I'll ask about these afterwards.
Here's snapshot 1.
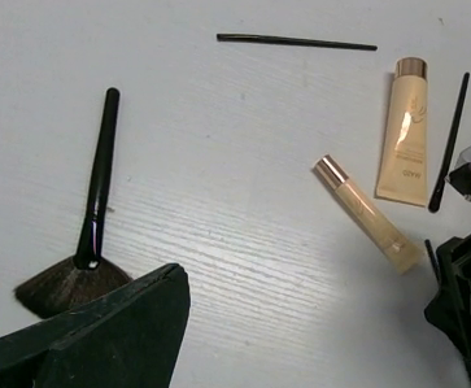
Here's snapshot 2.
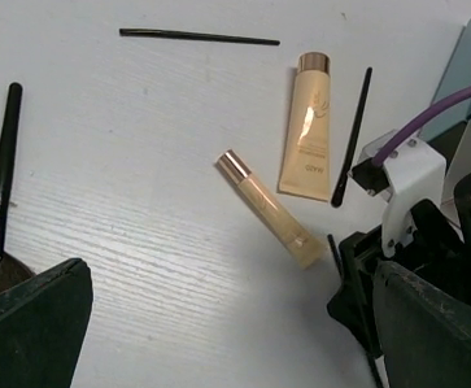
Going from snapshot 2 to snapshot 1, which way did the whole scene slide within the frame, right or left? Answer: right
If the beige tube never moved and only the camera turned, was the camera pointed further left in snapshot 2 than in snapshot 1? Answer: no
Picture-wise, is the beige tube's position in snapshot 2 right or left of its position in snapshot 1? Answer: left
